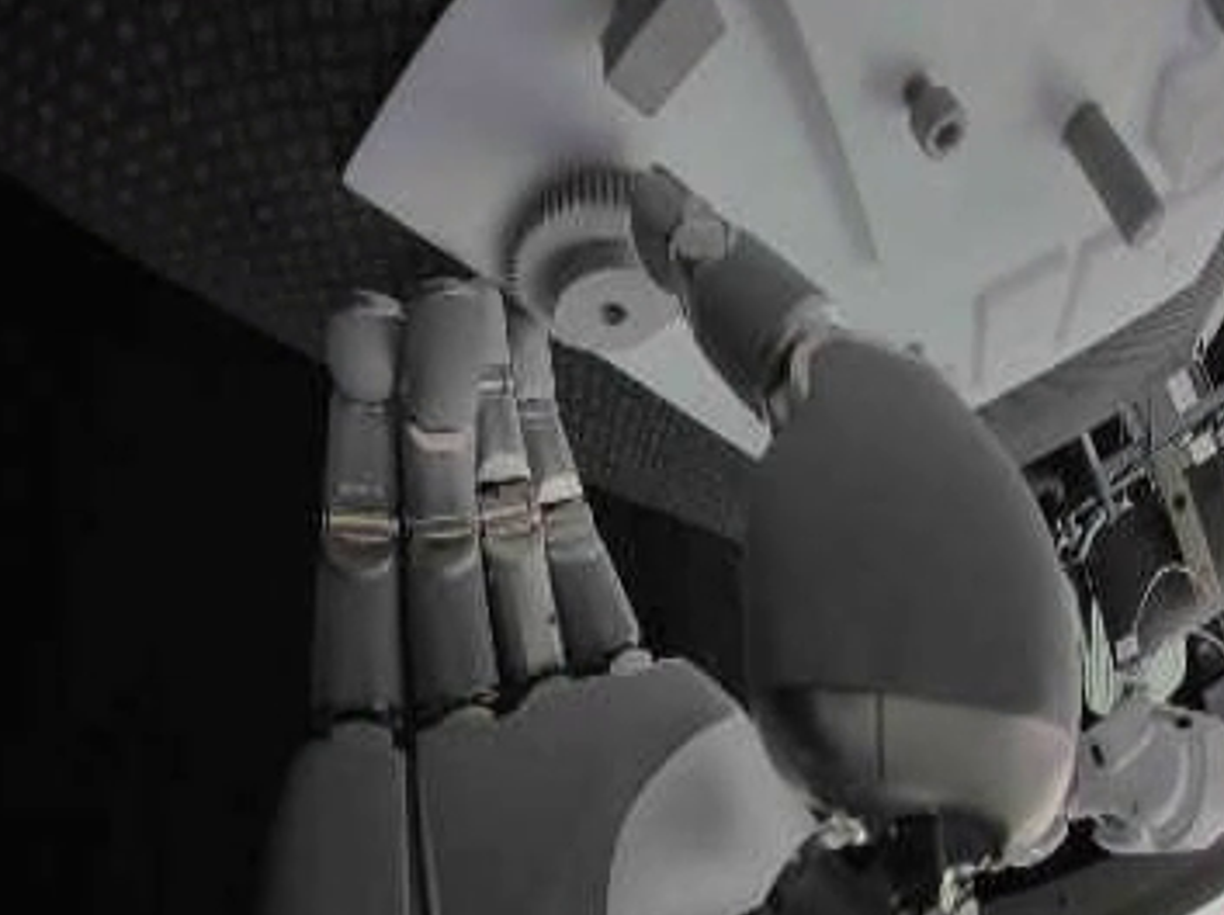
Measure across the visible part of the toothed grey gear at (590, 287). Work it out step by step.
Actual size: about 4.8 cm
Edge pixels: (555, 187), (613, 350)
Apparent size = sqrt((613 - 555)^2 + (350 - 187)^2) = 173 px
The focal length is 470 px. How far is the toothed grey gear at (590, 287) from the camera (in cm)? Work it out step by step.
Distance from the camera = focal length * actual size / apparent size = 470 * 4.8 / 173 = 13.0 cm
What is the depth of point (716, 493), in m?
0.384
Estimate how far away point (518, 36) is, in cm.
9.3
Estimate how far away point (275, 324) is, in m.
0.147
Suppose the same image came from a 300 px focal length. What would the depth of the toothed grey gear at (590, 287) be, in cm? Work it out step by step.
Distance from the camera = focal length * actual size / apparent size = 300 * 4.8 / 173 = 8.3 cm
